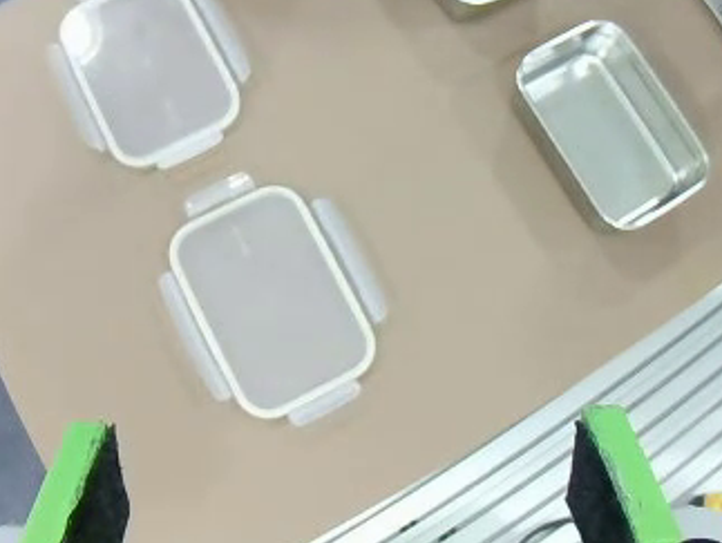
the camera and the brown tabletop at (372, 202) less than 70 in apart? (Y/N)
Y

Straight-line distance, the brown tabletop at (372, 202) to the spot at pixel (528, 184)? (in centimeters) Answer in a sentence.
Between the brown tabletop at (372, 202) and the spot at pixel (528, 184), the distance is 14.8 cm.

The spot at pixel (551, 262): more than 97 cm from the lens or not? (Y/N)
N

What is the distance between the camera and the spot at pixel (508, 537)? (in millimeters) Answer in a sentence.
The spot at pixel (508, 537) sits 815 mm from the camera.

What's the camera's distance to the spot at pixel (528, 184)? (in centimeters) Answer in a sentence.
The distance between the lens and the spot at pixel (528, 184) is 74.2 cm.

